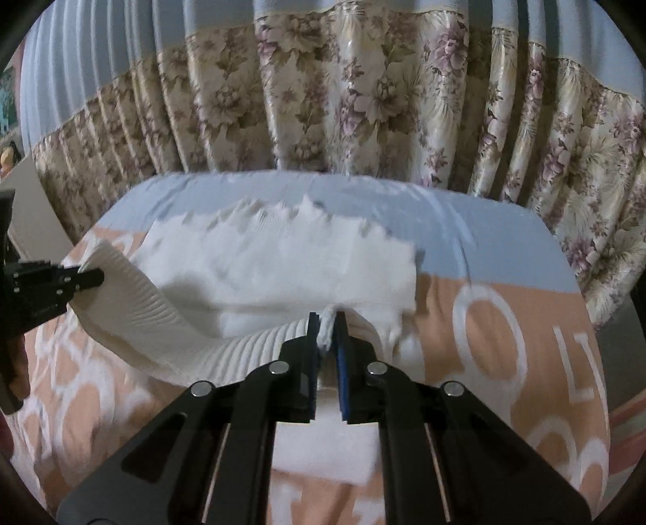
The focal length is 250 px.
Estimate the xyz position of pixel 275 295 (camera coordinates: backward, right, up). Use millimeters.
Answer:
(-275, -54, -41)

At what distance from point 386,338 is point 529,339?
18.8cm

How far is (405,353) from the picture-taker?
226 millimetres

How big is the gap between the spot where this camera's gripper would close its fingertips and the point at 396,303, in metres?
0.138

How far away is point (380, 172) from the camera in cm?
65.4

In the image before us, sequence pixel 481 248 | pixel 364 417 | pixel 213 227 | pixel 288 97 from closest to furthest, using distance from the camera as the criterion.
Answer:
pixel 364 417 < pixel 481 248 < pixel 213 227 < pixel 288 97

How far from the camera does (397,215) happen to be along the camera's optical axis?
1.269 ft

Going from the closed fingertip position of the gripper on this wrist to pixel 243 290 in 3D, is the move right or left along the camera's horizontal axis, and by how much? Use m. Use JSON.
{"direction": "left", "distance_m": 0.095}

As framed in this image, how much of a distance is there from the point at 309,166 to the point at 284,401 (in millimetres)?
748

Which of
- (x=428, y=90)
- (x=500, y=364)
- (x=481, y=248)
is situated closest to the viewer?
(x=500, y=364)

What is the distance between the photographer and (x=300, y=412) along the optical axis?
2.47 inches

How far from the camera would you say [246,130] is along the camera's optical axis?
0.692 m

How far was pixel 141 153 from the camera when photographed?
0.745 metres

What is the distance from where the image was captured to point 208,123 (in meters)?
0.592

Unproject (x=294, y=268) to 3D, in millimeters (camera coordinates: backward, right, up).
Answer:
(-307, -35, -13)

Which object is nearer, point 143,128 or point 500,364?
point 500,364

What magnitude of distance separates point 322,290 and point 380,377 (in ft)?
0.677

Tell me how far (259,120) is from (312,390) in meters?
0.816

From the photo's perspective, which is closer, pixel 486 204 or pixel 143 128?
pixel 486 204

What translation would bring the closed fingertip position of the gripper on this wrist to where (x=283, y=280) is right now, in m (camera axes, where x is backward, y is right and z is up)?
(-0.164, -0.048, 0.010)

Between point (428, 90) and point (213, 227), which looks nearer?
point (213, 227)

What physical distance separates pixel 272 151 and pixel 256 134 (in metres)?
0.085

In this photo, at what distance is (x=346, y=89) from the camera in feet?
1.522

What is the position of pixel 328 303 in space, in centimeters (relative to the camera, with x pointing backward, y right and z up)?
(-26.1, 0.5, -4.8)

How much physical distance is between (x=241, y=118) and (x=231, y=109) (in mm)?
49

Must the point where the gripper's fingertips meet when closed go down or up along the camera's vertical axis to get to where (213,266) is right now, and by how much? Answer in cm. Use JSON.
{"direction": "up", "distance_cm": 2.5}

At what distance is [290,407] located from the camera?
0.063 meters
